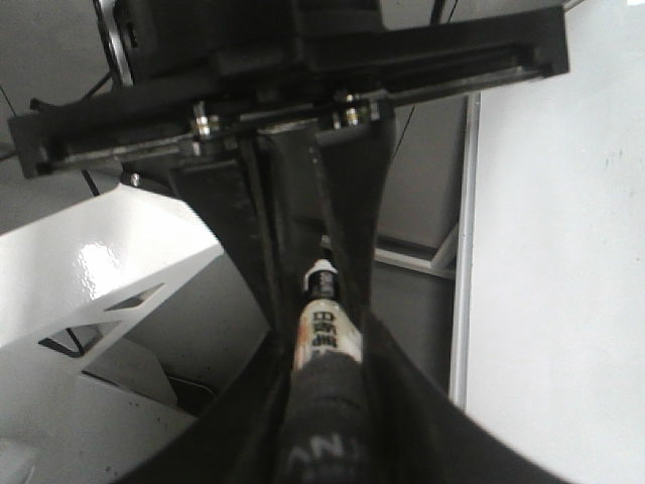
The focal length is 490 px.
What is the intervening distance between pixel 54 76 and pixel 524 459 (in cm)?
120.8

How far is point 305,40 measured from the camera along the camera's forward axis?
0.386 ft

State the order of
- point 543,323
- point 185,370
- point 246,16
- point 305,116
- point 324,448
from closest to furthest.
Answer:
1. point 324,448
2. point 246,16
3. point 305,116
4. point 543,323
5. point 185,370

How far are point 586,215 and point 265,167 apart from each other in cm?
37.5

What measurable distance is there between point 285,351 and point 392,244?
1.10m

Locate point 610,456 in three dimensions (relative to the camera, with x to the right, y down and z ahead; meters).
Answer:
(0.193, 0.150, 0.331)

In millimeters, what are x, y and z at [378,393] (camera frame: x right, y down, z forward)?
(10, 28, 84)

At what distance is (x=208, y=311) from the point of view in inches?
45.24

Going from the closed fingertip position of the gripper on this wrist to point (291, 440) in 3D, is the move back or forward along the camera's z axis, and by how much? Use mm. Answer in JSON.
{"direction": "back", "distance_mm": 45}

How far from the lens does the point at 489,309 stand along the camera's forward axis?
0.47 metres

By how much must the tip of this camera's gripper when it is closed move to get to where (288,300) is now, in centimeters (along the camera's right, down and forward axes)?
(-1.3, -1.0, 3.9)

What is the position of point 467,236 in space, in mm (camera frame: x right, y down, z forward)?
(159, 7, 535)

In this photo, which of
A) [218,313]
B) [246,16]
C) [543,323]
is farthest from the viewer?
[218,313]

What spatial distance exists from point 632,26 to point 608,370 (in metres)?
0.34

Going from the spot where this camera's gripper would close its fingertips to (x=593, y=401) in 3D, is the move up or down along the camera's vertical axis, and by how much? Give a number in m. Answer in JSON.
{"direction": "down", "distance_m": 0.090}

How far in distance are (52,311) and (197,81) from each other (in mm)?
370

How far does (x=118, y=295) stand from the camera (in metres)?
0.42

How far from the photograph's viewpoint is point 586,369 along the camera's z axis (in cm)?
37.1

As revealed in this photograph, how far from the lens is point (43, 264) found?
0.43 m

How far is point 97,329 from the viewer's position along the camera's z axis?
485 mm

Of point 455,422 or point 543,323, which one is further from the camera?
point 543,323

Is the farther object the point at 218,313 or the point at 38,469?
the point at 218,313

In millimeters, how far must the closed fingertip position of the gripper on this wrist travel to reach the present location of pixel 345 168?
53

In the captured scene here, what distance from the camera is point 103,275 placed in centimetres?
41.6

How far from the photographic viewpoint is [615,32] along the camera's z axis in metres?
0.50

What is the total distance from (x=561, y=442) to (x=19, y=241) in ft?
1.51

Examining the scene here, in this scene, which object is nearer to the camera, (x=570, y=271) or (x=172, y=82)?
(x=172, y=82)
